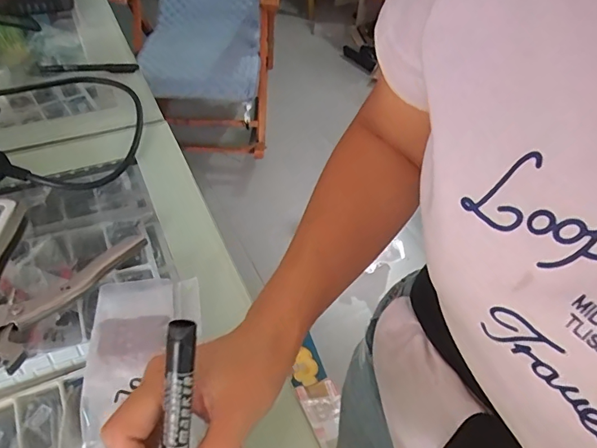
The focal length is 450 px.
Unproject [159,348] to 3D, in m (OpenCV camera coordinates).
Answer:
(-0.109, 0.097, 0.345)

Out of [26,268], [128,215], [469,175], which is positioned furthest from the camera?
[128,215]

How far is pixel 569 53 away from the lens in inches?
6.79

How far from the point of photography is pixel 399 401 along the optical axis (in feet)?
1.16

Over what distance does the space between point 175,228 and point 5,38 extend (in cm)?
92.9

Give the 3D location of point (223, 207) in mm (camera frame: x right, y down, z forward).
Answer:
(-312, -66, 1845)

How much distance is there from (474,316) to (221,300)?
221mm

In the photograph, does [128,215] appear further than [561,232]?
Yes

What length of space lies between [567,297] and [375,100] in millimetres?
219

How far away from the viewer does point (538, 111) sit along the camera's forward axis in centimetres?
18.4

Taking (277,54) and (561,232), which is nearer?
(561,232)

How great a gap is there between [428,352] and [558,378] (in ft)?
0.48

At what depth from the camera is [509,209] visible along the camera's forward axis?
0.20 m

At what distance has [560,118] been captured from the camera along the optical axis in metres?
0.18

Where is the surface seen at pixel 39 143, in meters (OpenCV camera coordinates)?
(-0.311, -0.097, 0.520)

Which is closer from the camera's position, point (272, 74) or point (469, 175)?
point (469, 175)

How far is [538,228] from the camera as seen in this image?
192 mm

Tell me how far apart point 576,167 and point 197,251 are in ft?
1.11

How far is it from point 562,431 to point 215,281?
0.892ft

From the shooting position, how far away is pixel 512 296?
0.20m

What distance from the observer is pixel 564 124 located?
0.18 m

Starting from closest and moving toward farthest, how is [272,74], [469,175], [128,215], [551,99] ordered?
[551,99] → [469,175] → [128,215] → [272,74]

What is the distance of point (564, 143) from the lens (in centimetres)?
17.9
